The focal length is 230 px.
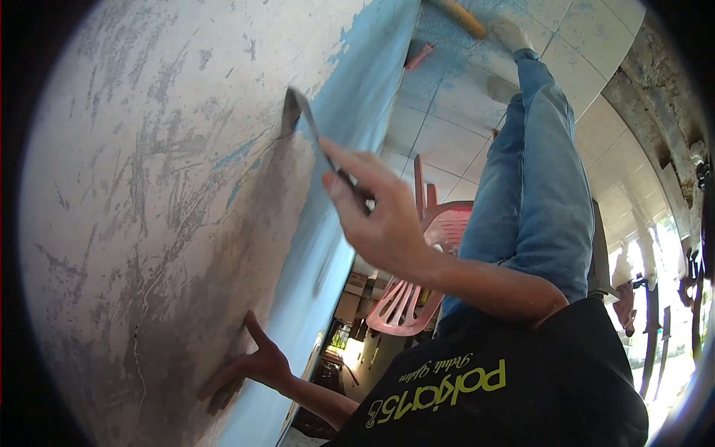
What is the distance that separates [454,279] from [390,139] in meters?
1.024

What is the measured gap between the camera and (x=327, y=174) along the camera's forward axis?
202 mm

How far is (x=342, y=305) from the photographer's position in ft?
11.448

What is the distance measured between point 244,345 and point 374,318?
54.7 cm

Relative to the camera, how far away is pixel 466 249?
461 millimetres

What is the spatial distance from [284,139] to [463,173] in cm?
112.5

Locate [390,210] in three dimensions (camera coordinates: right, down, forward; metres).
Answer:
(0.016, -0.014, 0.184)

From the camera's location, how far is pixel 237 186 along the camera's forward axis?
0.164m

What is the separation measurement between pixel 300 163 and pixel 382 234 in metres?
0.160

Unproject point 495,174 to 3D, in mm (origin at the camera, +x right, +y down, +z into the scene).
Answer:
(319, -138, 508)

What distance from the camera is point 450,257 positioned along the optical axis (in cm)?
21.9

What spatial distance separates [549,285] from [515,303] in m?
0.061

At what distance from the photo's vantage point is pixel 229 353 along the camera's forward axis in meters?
0.226

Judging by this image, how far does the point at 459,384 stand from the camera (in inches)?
6.43

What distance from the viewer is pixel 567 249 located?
0.255 metres

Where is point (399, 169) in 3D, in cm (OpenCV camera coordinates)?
(17.0, -33.8, 128.1)

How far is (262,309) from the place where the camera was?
0.319m
